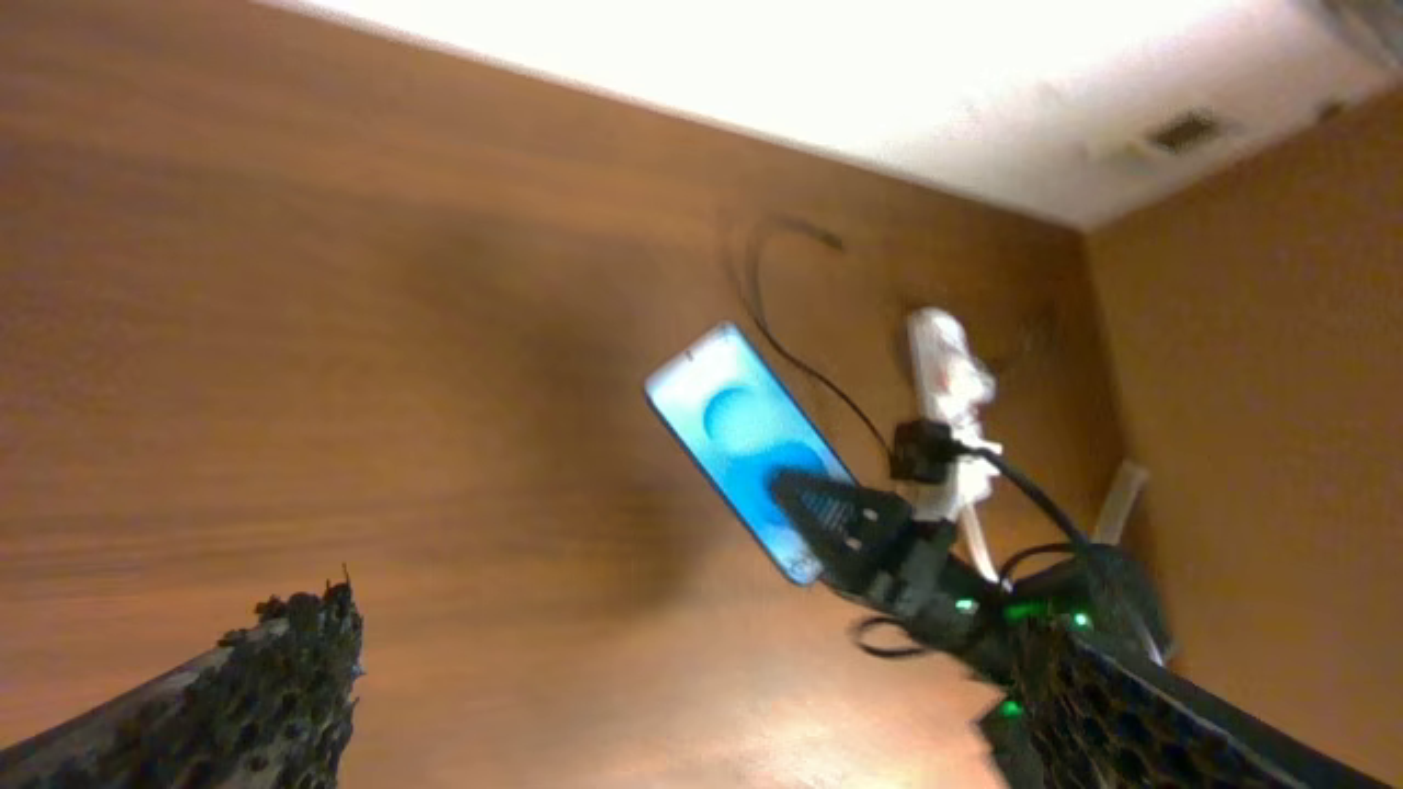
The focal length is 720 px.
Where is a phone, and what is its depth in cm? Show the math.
Pixel: (724, 404)
Edge pixels: (717, 490), (808, 418)
Span in pixels = sqrt((808 - 717)^2 + (490 - 418)^2) = 116 px
Actual span ≈ 7.4 cm
Depth = focal length * actual span / span in pixels = 720 * 7.4 / 116 = 45.9 cm
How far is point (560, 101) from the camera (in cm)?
63.4
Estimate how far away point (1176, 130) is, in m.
0.830
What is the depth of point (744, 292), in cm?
69.7
